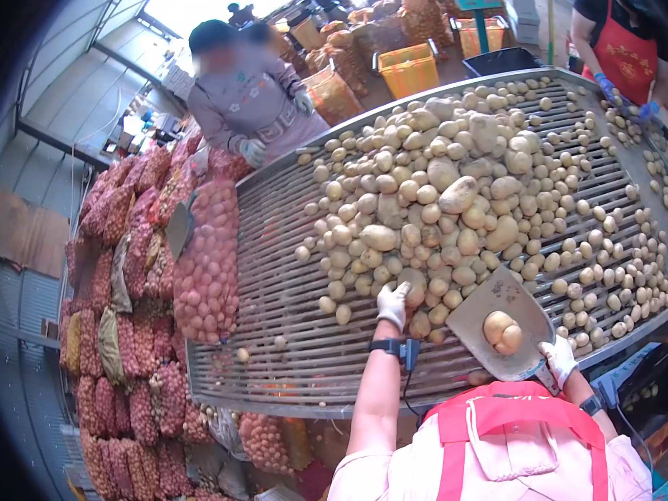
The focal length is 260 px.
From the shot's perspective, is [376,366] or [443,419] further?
[376,366]

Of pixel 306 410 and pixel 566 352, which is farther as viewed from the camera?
pixel 306 410

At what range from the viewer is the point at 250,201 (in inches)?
37.23

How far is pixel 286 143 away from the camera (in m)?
1.038

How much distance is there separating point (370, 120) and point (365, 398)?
2.528ft

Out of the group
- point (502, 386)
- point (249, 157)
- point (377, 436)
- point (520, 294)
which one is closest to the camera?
point (377, 436)

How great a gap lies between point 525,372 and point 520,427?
9.87 inches

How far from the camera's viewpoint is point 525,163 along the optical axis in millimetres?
432

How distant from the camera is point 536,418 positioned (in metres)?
0.172

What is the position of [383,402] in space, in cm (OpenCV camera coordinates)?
(7.3, 23.9, 34.7)

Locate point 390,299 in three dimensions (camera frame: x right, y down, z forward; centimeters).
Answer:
(11.1, 9.7, 49.7)

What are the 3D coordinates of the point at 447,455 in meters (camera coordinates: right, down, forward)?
(0.113, 0.216, 0.185)

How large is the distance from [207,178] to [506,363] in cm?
201.5

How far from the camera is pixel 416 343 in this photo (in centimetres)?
44.8

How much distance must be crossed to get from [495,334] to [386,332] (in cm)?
22.3

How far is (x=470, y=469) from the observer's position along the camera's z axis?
15.5 centimetres

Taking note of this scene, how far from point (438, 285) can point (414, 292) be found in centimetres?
5.6

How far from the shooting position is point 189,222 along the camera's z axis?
0.731m

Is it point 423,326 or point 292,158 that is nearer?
point 423,326

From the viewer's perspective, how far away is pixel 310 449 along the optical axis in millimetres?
1190

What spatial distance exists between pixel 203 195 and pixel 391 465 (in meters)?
0.937

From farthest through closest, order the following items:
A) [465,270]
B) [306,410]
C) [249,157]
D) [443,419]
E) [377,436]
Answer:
[249,157], [306,410], [465,270], [377,436], [443,419]

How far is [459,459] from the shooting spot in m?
0.173
